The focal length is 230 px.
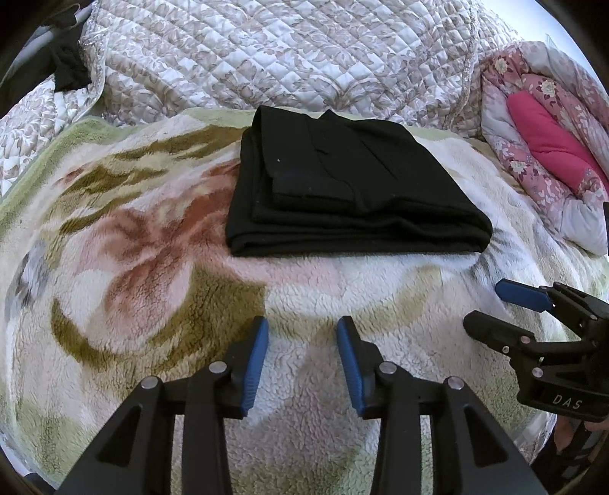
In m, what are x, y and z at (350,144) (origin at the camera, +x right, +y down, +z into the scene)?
(0.050, -0.119, 0.214)

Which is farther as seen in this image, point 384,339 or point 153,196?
point 153,196

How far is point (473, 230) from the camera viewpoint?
152mm

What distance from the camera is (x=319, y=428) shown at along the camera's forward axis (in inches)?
3.52

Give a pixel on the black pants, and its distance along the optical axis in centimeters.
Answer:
[342, 182], 14.5 centimeters

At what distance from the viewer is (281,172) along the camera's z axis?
0.140 metres

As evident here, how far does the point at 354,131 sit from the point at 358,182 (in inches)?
4.75

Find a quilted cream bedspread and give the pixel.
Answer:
(285, 53)

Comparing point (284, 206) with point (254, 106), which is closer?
point (284, 206)

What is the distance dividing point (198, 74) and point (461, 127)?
595 millimetres

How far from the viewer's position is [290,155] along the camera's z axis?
0.570 feet

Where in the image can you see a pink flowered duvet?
(544, 140)

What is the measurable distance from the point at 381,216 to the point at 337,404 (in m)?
0.115

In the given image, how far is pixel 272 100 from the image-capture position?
338 millimetres

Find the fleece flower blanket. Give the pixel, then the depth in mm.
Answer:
(133,267), 146 mm

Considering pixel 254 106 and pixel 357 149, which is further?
pixel 254 106

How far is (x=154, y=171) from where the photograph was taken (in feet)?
0.661

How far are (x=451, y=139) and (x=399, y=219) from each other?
35.5cm

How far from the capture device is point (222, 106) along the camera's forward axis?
33.1 cm

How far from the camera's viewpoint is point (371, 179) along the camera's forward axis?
171 mm

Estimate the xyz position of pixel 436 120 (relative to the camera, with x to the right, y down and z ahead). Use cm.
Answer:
(31.0, -32.1, 39.8)
